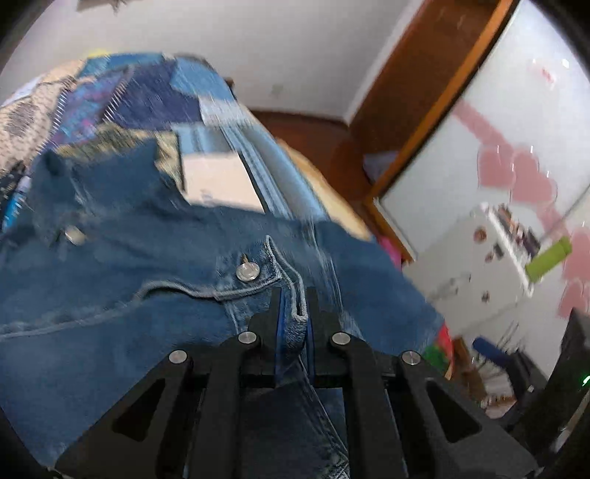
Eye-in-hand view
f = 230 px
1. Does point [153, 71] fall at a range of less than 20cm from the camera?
No.
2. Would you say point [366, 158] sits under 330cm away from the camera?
Yes.
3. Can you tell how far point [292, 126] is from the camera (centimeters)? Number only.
168.7
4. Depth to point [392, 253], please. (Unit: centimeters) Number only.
111.3
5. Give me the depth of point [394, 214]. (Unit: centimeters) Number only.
119.7
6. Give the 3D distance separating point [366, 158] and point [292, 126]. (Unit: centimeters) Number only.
64.6
